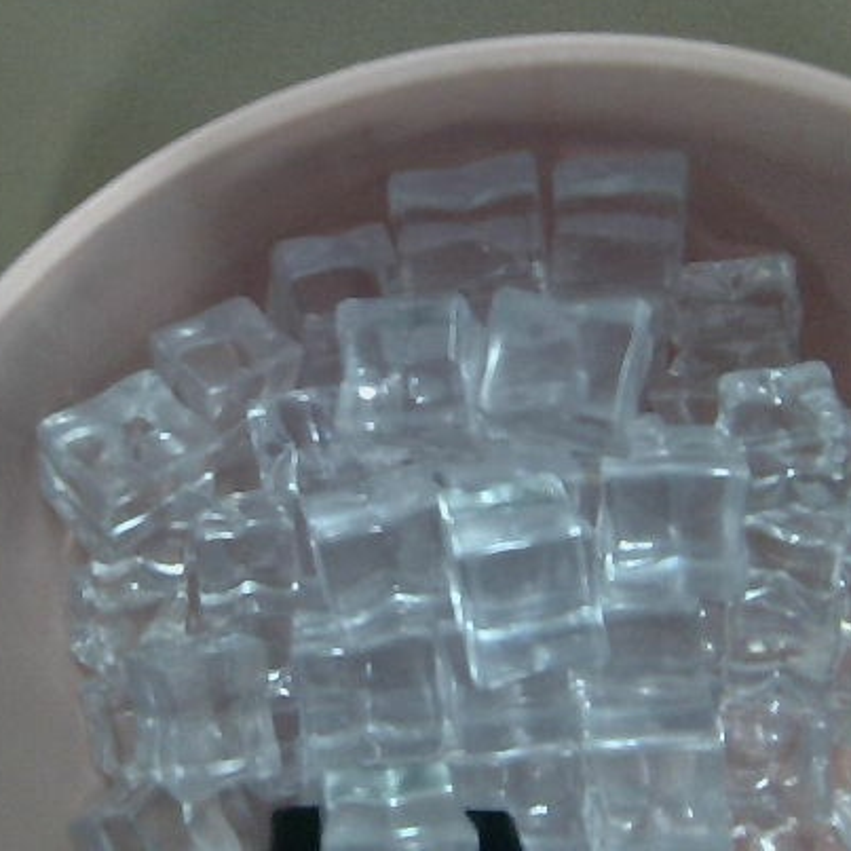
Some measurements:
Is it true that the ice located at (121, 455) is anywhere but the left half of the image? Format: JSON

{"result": "no"}

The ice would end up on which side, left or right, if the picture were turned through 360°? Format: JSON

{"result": "left"}

